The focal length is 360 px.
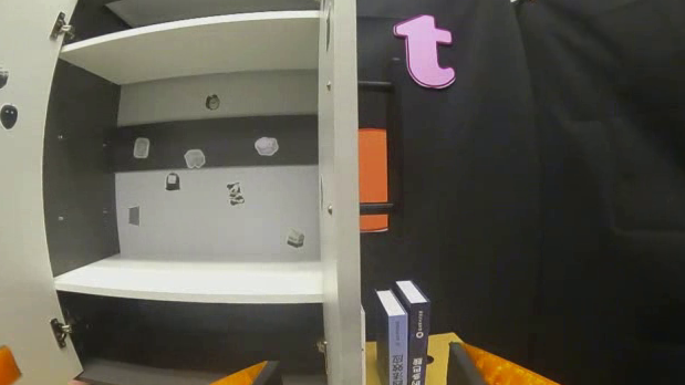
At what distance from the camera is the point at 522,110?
91.5 centimetres

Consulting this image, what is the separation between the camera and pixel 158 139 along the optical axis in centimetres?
67.7

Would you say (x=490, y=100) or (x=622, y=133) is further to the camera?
(x=490, y=100)

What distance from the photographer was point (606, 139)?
73.3cm

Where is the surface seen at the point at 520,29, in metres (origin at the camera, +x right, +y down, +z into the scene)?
(0.563, -0.604, 0.918)

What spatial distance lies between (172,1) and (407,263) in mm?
879

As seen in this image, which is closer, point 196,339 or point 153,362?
point 153,362

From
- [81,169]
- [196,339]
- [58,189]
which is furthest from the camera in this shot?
[196,339]

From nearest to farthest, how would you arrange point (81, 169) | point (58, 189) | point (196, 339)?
point (58, 189)
point (81, 169)
point (196, 339)

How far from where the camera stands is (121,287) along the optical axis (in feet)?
1.393

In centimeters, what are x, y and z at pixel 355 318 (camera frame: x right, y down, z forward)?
(0.8, 9.3, 21.6)

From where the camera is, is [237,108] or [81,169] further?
[237,108]

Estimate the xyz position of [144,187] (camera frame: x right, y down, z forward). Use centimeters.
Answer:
(-42.8, -1.7, 67.8)

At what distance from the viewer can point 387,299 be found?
25.99 inches

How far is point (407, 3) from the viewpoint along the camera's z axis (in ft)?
2.921

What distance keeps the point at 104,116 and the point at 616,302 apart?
135.7 centimetres

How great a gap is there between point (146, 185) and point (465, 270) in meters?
0.837

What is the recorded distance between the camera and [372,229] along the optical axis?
81.5 cm

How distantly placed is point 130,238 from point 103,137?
25.6cm

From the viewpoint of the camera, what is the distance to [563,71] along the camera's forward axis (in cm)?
82.0

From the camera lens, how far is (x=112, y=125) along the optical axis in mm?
643

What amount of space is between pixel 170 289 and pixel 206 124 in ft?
1.326

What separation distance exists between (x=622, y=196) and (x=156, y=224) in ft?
3.699
